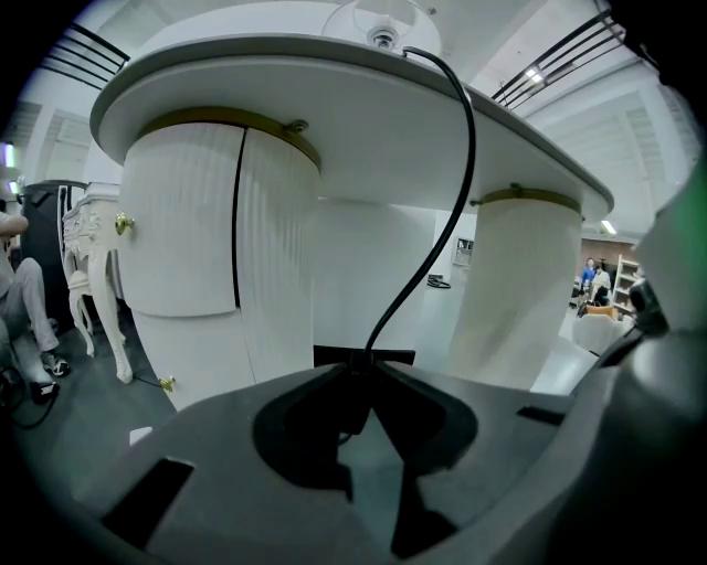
**Which one is deeper in the image, point <324, 167> or point <454, 277>? Tell me briefly.**
Point <454, 277> is the more distant one.

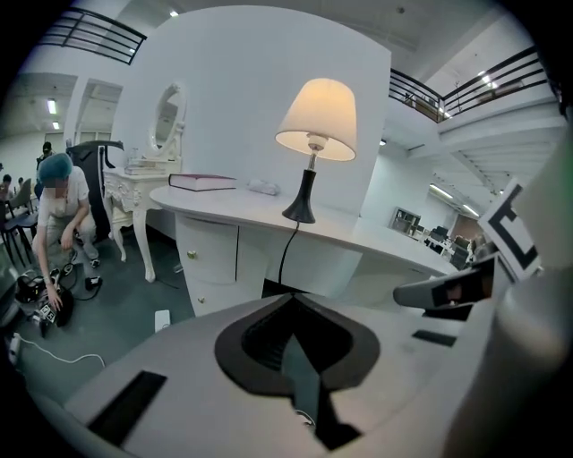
**Which one is deeper in the image, point <211, 295> or point <387, 215>? Tell me briefly.**
Point <387, 215> is the more distant one.

